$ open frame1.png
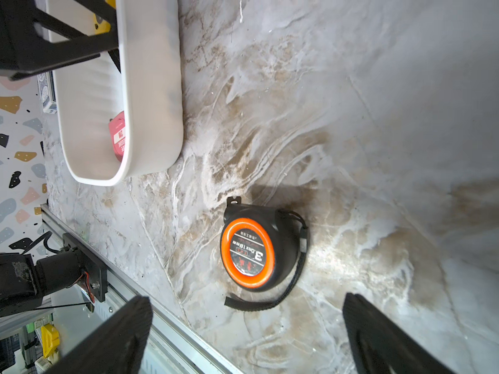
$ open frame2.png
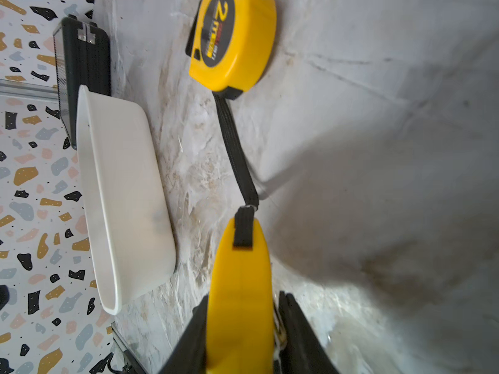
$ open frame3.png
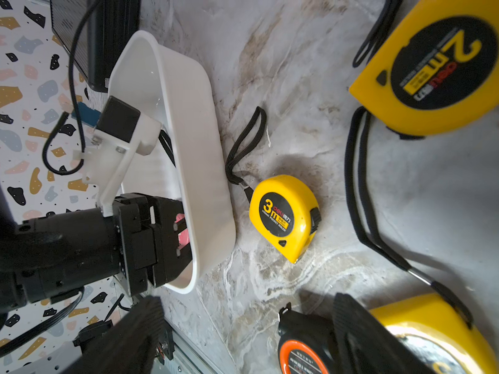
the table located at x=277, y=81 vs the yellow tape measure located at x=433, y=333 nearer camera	the yellow tape measure
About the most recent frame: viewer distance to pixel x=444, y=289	11.5 centimeters
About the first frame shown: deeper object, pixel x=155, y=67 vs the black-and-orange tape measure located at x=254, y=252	pixel x=155, y=67
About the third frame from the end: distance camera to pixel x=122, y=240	32.8 centimeters
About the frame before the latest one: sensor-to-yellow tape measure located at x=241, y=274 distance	7.0 centimeters
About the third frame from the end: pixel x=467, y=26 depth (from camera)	10.1 centimeters
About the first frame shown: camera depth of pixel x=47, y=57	12.6 centimeters
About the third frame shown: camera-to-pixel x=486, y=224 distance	10.8 centimeters
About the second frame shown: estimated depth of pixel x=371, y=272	9.3 centimeters
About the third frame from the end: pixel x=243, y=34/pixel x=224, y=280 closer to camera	pixel x=243, y=34
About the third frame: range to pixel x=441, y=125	9.4 centimeters
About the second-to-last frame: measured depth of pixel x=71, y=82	35.6 centimeters
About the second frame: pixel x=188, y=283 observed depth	23.1 centimeters
